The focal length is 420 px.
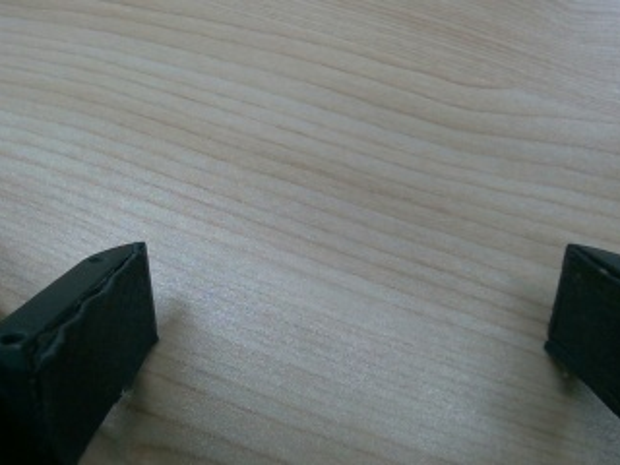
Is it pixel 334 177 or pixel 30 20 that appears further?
pixel 30 20

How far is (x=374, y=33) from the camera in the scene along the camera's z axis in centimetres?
14.1

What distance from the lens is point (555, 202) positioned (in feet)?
0.36

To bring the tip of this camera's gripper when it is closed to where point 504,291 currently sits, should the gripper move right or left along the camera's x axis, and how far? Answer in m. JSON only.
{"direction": "right", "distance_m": 0.037}

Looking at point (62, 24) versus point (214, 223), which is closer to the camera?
point (214, 223)

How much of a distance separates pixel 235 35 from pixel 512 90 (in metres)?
0.09

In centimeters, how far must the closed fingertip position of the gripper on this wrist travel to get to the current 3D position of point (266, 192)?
2.7

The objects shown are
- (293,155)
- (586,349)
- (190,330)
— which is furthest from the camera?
(293,155)

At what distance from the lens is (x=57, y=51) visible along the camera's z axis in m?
0.14

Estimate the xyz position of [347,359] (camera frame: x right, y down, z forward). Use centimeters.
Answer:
(0.8, 2.8, 9.3)

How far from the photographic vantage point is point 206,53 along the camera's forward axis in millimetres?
138

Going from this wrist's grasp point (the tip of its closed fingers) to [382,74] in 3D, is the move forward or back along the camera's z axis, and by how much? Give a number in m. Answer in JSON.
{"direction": "forward", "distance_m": 0.021}

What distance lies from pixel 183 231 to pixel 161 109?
0.143 feet

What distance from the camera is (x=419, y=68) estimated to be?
0.439 ft

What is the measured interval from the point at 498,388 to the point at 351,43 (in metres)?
0.11

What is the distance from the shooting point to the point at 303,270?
10.3 centimetres

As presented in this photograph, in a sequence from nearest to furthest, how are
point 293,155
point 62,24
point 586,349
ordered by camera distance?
point 586,349 → point 293,155 → point 62,24

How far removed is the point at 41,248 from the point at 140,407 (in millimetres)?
49

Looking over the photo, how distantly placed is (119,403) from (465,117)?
0.12 m

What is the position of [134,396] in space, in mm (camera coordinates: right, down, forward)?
(-38, 35, 90)

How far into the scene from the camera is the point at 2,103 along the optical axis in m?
0.13

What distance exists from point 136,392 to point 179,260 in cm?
3.1

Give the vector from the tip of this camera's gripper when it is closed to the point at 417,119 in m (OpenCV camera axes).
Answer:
(0.022, -0.040, 0.012)

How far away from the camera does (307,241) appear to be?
0.11 meters

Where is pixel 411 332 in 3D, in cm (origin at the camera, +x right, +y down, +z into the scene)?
(2.3, 2.3, 9.5)

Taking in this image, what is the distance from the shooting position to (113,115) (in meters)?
0.13

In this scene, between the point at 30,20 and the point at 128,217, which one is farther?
the point at 30,20
